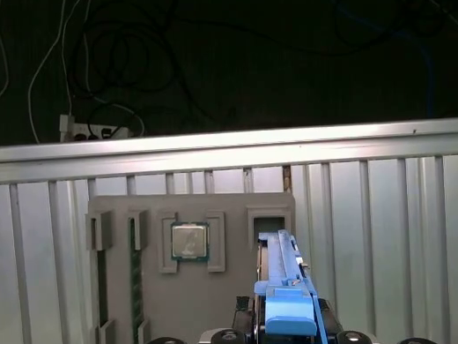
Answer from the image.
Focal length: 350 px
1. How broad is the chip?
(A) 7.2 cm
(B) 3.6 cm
(B)
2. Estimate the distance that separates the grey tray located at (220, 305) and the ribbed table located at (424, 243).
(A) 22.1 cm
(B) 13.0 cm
(A)
